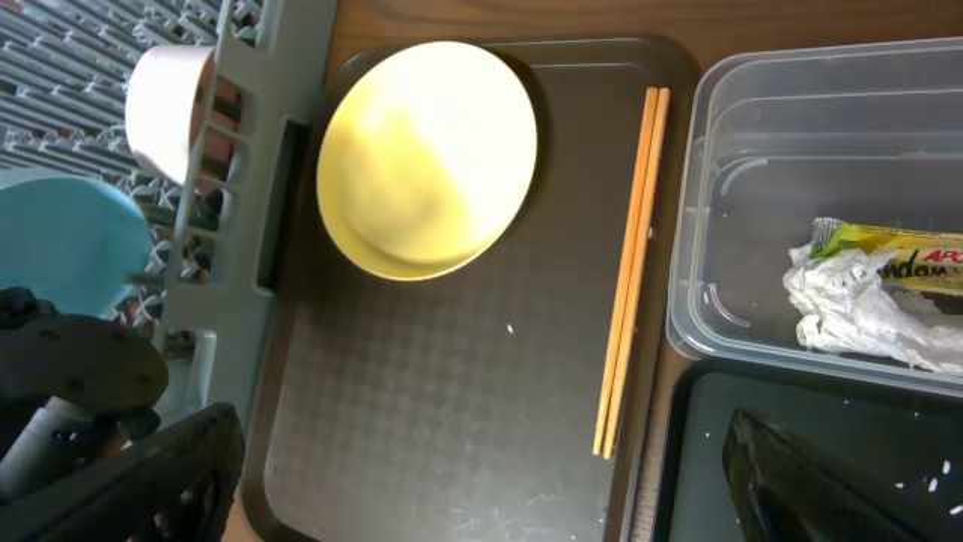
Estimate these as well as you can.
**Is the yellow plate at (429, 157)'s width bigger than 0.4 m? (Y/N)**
N.

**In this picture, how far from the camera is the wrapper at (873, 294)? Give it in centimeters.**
22.9 cm.

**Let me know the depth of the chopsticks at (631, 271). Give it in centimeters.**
30.8 cm.

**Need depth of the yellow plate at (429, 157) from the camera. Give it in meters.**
0.382 m.

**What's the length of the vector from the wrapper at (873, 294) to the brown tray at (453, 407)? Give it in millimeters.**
249 mm.

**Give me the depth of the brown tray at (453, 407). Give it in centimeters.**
34.2 cm.

